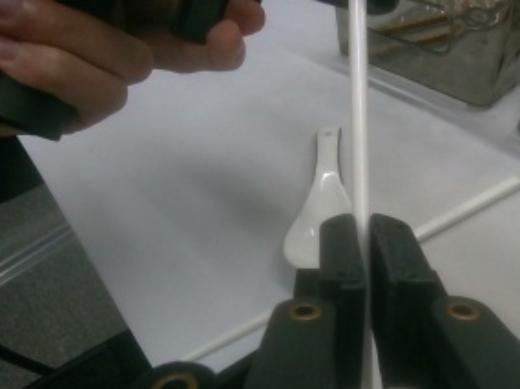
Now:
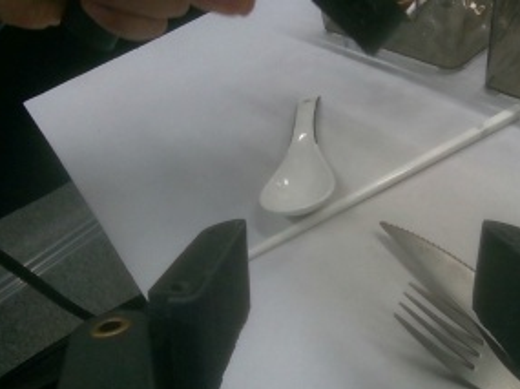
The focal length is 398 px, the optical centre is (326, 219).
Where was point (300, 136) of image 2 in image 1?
[323, 175]
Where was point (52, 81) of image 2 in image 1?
hidden
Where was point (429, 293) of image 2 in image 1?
hidden
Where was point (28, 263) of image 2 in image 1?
out of view
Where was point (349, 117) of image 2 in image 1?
[374, 155]
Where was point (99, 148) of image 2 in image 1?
[92, 174]
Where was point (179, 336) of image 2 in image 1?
on the gripper
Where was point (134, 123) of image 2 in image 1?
[131, 145]
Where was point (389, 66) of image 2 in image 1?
[413, 99]
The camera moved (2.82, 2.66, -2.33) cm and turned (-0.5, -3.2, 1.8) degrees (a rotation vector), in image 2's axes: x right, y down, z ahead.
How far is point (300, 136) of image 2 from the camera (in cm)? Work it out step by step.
Same point in image 1: (323, 175)
Lens distortion: small
Without the rotation = (323, 175) rotated by (0.5, 3.2, -1.8) degrees = (344, 171)
Disparity in x = 344 - 300 = 44 px
Pixels from centre = 344 - 326 = 18 px
Depth = (focal length · move right - pixels from centre · move ahead) / disparity = (398 · 2.82 - 18 · (-2.33)) / 44 = (1122.36 - (-41.94)) / 44 = 1164.3 / 44 = 26.5 cm
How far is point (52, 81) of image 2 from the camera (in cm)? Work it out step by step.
Same point in image 1: hidden, so can't triangulate
Depth by eye ≈ 101.0 cm
